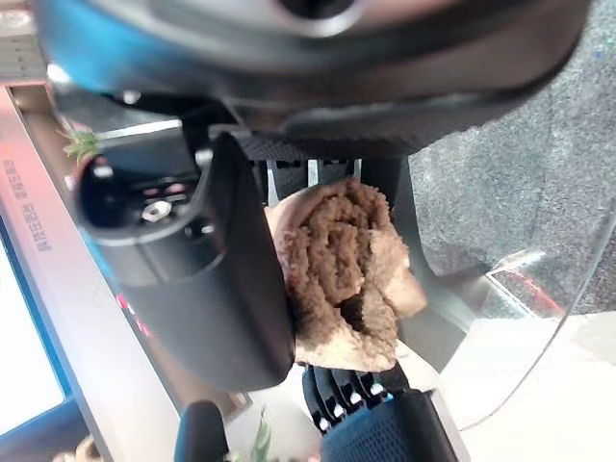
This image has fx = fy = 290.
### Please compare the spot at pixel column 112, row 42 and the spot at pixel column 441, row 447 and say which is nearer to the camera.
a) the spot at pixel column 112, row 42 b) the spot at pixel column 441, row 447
a)

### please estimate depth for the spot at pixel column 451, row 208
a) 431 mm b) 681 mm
b)

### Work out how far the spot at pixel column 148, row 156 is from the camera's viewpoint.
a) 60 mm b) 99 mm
a)

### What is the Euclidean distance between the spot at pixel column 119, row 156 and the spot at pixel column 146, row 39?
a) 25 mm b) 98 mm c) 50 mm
a)

